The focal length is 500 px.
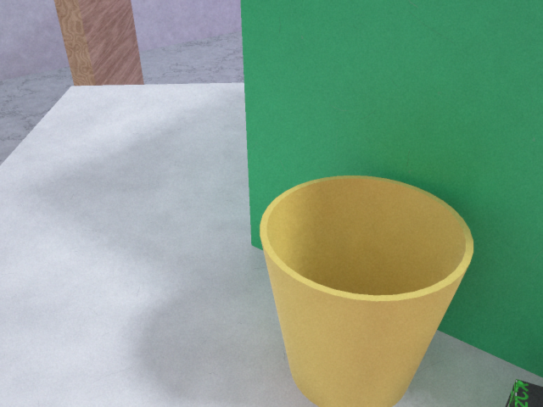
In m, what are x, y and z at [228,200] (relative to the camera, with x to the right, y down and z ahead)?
(-0.034, -0.002, 0.405)

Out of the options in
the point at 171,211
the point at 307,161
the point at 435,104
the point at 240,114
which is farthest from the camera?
the point at 240,114

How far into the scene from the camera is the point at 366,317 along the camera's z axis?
189 millimetres

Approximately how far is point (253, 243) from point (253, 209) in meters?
0.029

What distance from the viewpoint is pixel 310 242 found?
0.263 metres

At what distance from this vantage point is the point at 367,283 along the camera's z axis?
0.278 metres

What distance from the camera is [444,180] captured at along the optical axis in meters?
0.241

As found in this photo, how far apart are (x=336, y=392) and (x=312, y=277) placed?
0.063 m

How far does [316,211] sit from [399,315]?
83 mm

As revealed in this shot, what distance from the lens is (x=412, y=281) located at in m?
0.257

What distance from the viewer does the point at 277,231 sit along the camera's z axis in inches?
9.38

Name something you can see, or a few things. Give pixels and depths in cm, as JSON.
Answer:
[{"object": "cup", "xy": [366, 258], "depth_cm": 27.2}]

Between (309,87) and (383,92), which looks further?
(309,87)

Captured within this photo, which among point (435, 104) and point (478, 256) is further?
point (478, 256)

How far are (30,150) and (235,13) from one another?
13.429 ft

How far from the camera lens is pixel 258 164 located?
313 mm

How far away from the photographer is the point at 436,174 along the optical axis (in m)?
0.242

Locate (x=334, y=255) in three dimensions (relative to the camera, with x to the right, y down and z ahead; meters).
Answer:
(0.034, 0.028, 0.273)
